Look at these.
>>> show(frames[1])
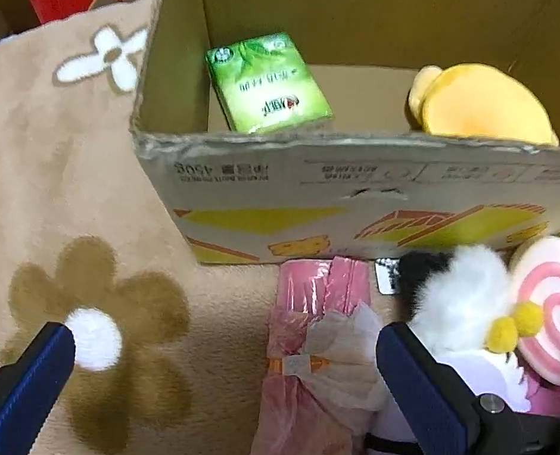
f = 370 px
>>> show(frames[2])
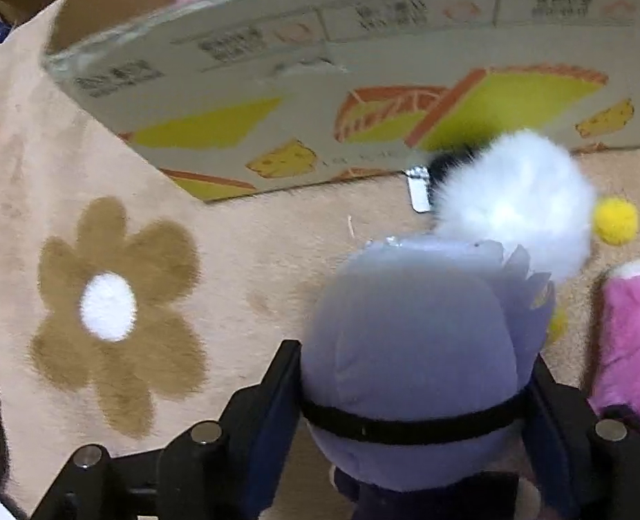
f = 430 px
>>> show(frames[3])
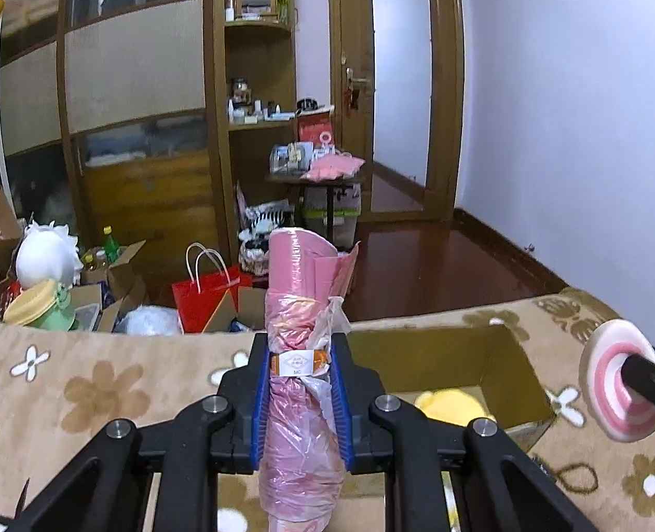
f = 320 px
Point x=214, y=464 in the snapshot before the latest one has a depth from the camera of seventy-five millimetres.
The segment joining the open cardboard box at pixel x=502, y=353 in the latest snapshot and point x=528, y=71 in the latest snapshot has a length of one thousand seven hundred nine millimetres.
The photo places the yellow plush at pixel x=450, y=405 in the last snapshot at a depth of three hundred one millimetres.
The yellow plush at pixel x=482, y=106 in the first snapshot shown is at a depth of one hundred seventy-one millimetres.
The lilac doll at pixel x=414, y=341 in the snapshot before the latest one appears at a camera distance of eighty-six millimetres.
